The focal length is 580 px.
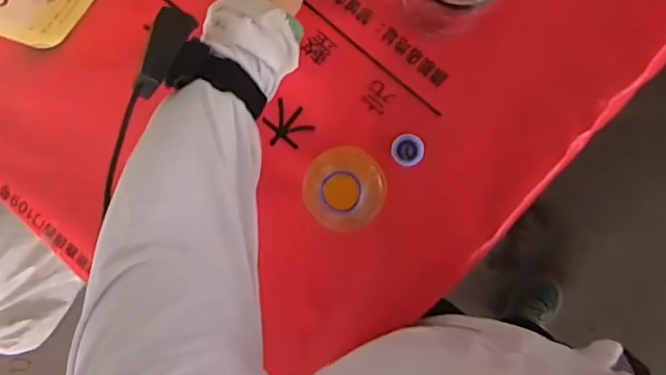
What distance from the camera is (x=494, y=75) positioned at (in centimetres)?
58.0

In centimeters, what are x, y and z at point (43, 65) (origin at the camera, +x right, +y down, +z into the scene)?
(-32.2, -13.6, 61.3)

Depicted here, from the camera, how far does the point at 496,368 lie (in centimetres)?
37.3

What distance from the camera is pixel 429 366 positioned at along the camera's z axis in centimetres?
35.7

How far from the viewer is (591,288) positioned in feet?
5.352

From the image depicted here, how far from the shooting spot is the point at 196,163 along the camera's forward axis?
0.397m

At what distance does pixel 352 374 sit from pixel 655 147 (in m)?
1.436

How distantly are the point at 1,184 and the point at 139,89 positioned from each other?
0.304m

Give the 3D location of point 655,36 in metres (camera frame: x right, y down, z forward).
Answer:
(0.312, -0.148, 0.581)

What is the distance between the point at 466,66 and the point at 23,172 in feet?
1.605

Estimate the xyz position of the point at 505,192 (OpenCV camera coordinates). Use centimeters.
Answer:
(17.0, 0.5, 58.9)

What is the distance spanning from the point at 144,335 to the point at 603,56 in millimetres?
506

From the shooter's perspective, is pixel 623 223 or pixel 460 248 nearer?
pixel 460 248

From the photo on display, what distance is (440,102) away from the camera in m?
0.591

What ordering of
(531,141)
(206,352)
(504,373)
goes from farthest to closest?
(531,141), (504,373), (206,352)

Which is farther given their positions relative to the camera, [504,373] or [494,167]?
[494,167]

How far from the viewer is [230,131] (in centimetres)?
42.1

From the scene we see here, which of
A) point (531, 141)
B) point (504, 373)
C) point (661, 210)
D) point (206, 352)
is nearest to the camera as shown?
point (206, 352)

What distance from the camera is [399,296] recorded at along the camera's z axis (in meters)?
0.592

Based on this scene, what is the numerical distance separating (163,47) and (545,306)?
1182 mm

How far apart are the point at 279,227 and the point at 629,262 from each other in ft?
4.202

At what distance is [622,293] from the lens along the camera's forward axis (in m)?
1.578

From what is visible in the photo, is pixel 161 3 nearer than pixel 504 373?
No
